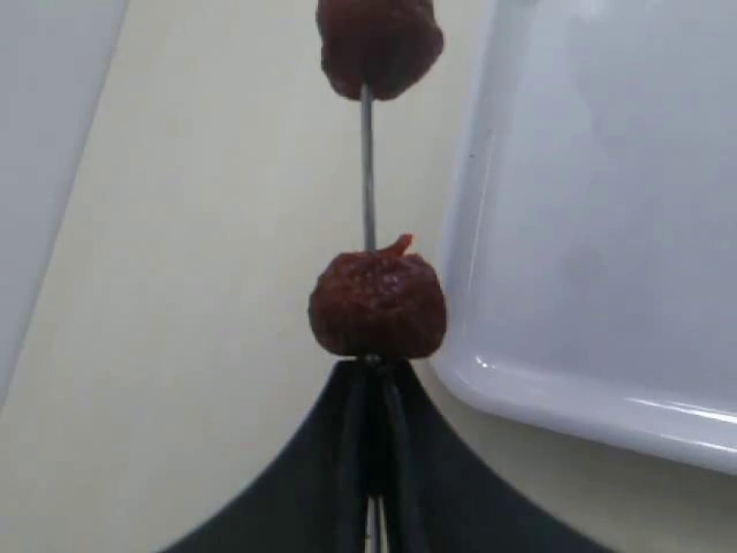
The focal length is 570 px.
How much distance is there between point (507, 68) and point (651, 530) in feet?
0.586

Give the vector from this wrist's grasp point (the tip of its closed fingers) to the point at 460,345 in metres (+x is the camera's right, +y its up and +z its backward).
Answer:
(0.034, -0.004, -0.099)

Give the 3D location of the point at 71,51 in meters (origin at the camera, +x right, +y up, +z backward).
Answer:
(-0.181, 0.122, -0.351)

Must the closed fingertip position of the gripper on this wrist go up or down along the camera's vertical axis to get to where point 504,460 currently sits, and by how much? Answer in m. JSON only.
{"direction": "down", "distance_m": 0.044}

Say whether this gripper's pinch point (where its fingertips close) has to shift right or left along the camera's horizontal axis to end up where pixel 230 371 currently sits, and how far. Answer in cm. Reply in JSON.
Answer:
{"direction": "left", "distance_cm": 6.7}

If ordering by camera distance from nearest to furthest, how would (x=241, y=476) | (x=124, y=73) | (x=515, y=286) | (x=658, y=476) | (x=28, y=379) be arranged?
(x=658, y=476)
(x=515, y=286)
(x=241, y=476)
(x=28, y=379)
(x=124, y=73)

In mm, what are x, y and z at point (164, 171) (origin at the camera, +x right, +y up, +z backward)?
(-119, 47, -335)

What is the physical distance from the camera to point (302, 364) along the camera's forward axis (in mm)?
256

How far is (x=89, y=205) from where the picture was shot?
0.357m

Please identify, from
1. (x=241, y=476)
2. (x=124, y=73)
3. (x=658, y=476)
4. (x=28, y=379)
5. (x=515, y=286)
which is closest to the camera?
(x=658, y=476)

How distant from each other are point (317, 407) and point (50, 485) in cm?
28.8

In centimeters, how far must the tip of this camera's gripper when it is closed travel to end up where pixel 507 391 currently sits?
9.9

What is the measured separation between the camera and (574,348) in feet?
0.664

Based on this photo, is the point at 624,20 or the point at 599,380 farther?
the point at 624,20

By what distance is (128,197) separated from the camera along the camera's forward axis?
1.125ft

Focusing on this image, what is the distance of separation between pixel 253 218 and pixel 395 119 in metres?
0.089

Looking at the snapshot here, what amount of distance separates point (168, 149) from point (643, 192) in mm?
257

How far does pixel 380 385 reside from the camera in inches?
4.04

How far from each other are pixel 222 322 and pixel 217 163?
91mm

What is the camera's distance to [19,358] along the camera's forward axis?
0.347 meters

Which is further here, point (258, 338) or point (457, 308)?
point (258, 338)

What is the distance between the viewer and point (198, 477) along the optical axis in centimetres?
26.7

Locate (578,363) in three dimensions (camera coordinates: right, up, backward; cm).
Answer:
(7.4, -3.9, -20.0)

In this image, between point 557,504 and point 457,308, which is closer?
point 557,504

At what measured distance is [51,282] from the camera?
35.4cm

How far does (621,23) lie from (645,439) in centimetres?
15.6

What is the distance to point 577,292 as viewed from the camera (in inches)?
8.14
